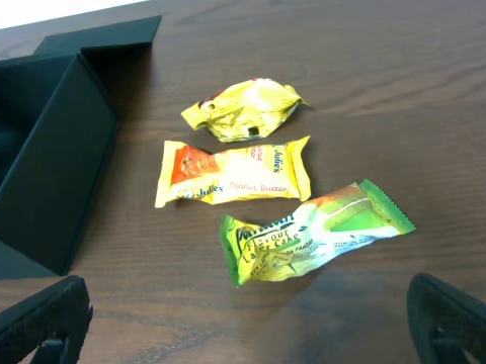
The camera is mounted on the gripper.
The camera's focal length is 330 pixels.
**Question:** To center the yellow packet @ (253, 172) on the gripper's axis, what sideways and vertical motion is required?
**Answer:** To center the yellow packet @ (253, 172) on the tool axis, the gripper moves 0.3 in to the right and 1.1 in down.

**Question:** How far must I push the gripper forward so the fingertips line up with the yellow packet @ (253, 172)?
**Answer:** 6.3 in forward.

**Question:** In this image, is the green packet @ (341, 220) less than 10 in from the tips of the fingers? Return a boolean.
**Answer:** true

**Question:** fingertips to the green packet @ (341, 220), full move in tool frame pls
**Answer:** The fingertips will meet the green packet @ (341, 220) after a gripper-frame move of 2.5 in to the right, 1.6 in down and 4.3 in forward.

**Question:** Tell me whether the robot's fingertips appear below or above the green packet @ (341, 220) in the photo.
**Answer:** The robot's fingertips appear below the green packet @ (341, 220) in the photo.

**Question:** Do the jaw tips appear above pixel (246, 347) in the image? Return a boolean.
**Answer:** True.

